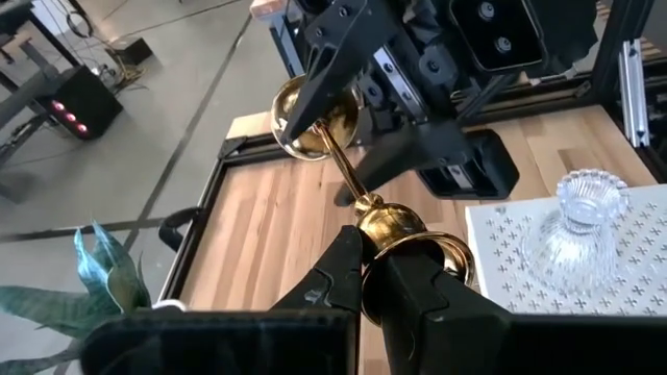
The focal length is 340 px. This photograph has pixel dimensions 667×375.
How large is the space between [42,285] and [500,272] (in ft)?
8.947

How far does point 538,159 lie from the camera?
551mm

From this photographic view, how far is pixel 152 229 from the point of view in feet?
7.034

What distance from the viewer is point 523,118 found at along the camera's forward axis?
62.0cm

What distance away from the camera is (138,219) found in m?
2.255

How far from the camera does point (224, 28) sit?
4.241 meters

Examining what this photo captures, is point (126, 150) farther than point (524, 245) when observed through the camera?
Yes

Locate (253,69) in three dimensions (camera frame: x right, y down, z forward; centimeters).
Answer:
(-78.4, -115.8, 322.2)

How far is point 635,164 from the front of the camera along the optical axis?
0.492 m

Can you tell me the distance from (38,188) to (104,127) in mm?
800

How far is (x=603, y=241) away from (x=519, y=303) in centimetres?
7.7

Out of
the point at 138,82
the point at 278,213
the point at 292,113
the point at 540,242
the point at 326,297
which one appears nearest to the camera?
the point at 326,297

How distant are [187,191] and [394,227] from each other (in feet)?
7.994

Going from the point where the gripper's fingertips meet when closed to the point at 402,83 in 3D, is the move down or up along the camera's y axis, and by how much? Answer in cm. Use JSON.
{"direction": "up", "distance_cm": 8.0}

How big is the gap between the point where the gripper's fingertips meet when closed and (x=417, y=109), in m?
0.118

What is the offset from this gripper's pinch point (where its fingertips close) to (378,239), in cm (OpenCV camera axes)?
(0.2, -0.5, -1.6)

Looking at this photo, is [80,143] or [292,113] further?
[80,143]

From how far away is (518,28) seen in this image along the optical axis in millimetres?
153

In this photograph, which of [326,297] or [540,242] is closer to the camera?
[326,297]

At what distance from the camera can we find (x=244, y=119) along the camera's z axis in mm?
905

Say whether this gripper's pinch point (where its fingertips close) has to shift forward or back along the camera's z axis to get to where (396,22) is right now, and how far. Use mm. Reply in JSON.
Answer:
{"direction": "forward", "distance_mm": 53}

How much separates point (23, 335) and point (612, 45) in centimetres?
275.8

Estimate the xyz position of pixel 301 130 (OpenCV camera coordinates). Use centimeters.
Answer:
(-1.6, -2.8, 16.0)

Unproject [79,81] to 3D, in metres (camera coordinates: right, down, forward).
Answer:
(-2.419, -1.025, 3.152)

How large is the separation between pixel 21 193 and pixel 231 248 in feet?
11.525

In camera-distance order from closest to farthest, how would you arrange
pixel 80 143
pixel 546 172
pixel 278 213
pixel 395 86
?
pixel 395 86, pixel 546 172, pixel 278 213, pixel 80 143

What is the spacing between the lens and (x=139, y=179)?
257.1 cm
